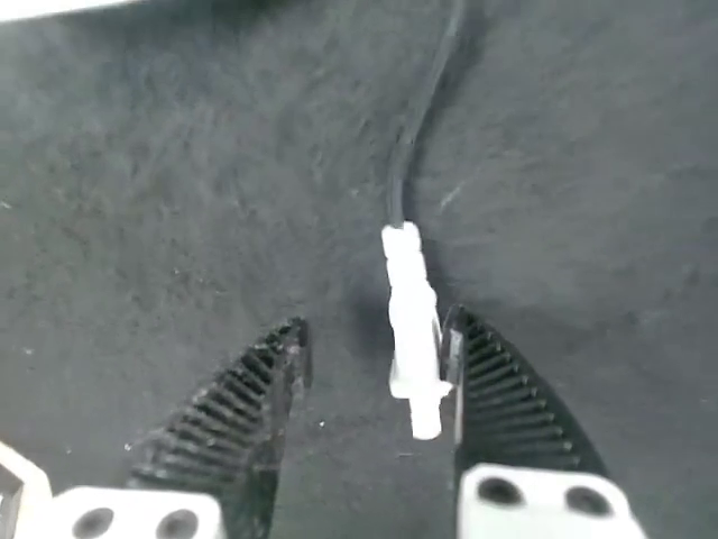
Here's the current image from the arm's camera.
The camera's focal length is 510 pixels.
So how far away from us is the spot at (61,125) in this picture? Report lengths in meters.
Around 0.116 m.

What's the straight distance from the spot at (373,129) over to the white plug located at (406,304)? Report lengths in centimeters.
Around 4.1 cm.

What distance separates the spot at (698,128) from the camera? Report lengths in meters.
Around 0.105 m.

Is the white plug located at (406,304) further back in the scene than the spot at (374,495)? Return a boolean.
False

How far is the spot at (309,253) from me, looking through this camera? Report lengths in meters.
Around 0.127 m.

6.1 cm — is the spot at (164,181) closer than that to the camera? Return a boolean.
False

